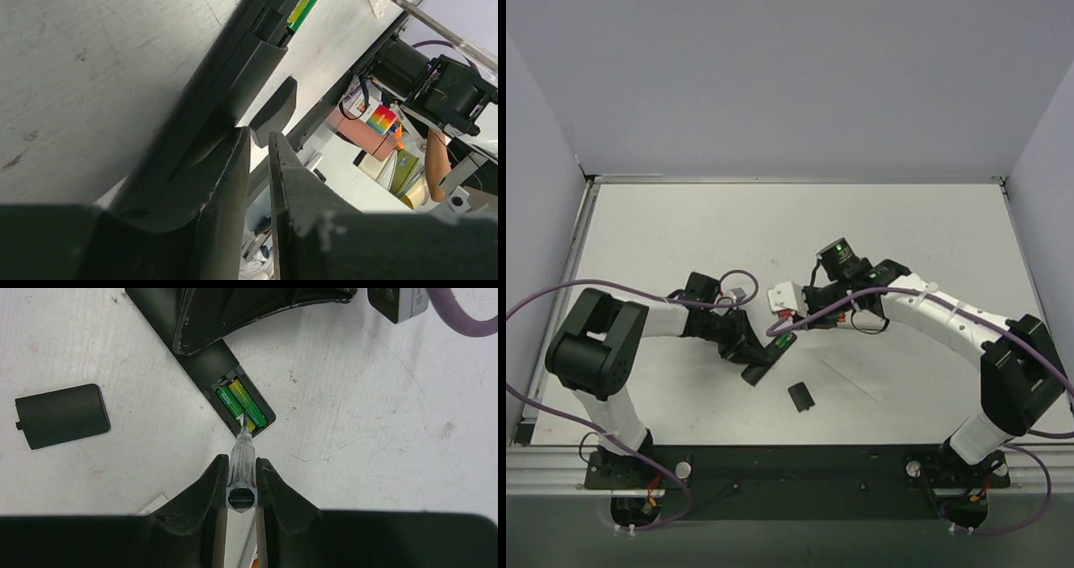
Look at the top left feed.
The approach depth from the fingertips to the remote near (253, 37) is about 0.005 m.
